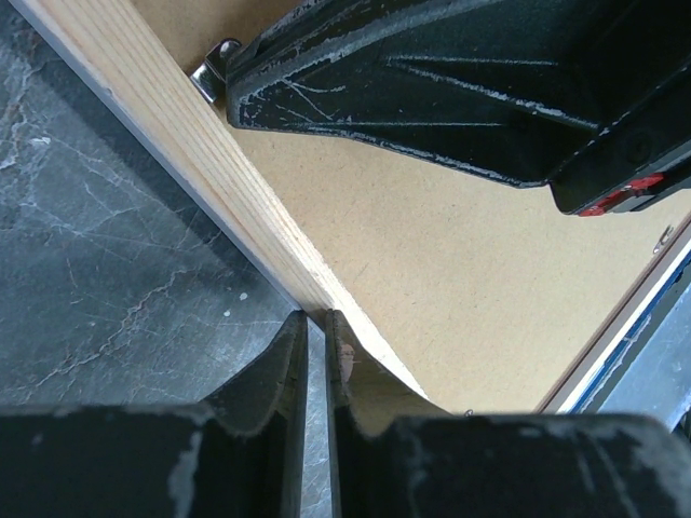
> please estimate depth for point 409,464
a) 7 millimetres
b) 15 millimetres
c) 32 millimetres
c
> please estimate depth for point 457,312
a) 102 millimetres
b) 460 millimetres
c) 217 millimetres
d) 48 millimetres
c
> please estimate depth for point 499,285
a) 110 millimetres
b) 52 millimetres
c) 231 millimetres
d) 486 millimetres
c
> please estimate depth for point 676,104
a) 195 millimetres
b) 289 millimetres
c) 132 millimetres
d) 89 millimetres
d
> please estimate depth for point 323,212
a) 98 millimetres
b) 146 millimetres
b
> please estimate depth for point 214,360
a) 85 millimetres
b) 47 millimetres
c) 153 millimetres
c
